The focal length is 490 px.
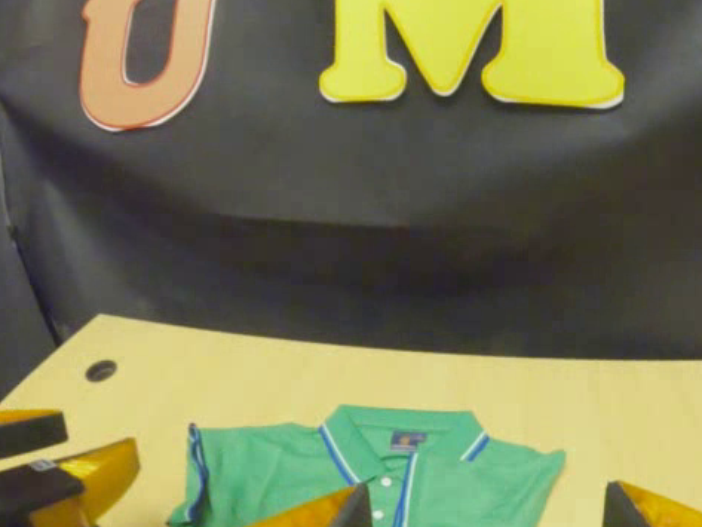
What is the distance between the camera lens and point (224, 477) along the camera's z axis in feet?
1.339

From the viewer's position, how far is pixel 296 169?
1.994 feet

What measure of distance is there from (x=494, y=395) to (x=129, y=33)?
772 millimetres

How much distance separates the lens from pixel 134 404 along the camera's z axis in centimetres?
53.3

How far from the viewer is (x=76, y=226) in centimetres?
82.0

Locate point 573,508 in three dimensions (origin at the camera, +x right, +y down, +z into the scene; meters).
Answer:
(0.176, 0.230, 0.324)

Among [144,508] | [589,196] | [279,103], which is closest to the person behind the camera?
[144,508]

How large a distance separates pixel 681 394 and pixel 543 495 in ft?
0.765

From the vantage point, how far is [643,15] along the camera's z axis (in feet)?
1.176

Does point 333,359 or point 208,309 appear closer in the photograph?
point 333,359

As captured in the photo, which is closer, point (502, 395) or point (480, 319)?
point (502, 395)

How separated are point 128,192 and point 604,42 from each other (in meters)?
0.700

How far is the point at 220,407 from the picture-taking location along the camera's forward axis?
522mm

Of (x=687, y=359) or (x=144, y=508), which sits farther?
(x=687, y=359)

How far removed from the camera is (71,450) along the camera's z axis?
45.1cm

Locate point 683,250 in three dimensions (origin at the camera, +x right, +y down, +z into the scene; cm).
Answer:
(36.5, -2.8, 45.2)

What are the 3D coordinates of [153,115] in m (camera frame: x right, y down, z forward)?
(-0.304, -0.252, 0.653)

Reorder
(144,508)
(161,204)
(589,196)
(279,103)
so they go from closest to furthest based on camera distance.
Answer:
(144,508), (589,196), (279,103), (161,204)

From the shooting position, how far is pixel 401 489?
377 mm

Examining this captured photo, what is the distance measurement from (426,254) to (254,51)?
1.221 feet

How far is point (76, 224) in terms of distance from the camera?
2.686 ft

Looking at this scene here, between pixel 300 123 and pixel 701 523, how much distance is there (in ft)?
1.921

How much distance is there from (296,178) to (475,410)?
38.3cm
